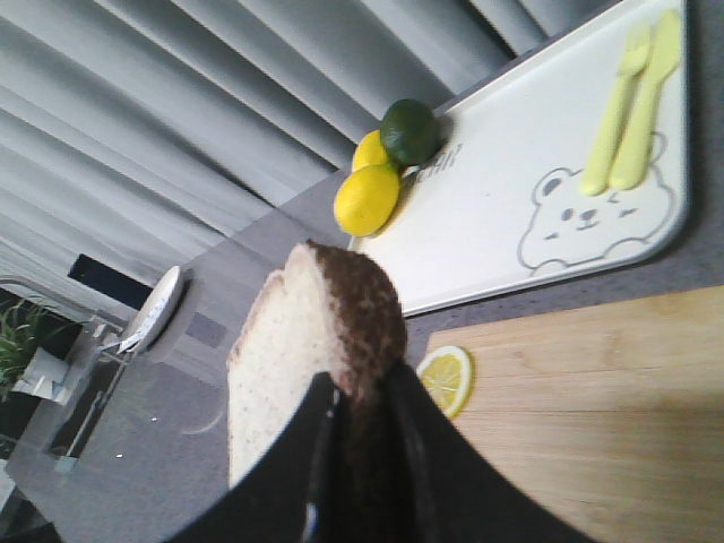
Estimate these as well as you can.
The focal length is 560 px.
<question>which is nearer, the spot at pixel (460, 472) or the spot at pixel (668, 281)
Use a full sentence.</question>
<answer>In this photo, of the spot at pixel (460, 472) and the spot at pixel (668, 281), the one closer to the camera is the spot at pixel (460, 472).</answer>
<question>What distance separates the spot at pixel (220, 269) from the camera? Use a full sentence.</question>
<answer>The estimated depth of the spot at pixel (220, 269) from the camera is 1.09 m.</answer>
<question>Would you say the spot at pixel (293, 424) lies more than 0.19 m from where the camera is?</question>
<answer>nope</answer>
